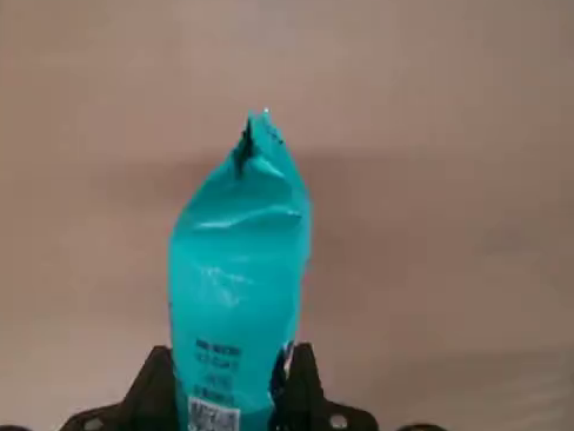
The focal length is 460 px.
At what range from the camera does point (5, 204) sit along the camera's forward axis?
1.000 ft

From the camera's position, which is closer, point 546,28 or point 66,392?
point 546,28

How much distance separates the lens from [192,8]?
0.927ft

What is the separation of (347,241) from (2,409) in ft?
0.989

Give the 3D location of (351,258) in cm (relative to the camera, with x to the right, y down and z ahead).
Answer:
(4.6, 3.1, 33.1)

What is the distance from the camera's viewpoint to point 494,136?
31.6 cm

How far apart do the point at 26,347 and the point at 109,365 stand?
65 mm

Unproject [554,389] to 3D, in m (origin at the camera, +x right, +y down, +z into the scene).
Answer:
(0.213, 0.139, 0.370)

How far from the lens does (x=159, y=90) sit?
0.293 meters

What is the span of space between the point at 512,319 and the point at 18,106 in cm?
38.4

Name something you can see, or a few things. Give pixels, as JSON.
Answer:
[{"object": "potato chips", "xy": [237, 289]}]

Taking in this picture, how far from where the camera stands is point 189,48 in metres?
0.288

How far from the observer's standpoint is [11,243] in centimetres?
31.2

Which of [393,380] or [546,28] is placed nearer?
[546,28]

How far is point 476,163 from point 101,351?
1.004 feet

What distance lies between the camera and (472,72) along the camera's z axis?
304 mm

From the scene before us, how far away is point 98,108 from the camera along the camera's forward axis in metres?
0.293

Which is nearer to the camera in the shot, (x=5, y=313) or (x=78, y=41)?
(x=78, y=41)
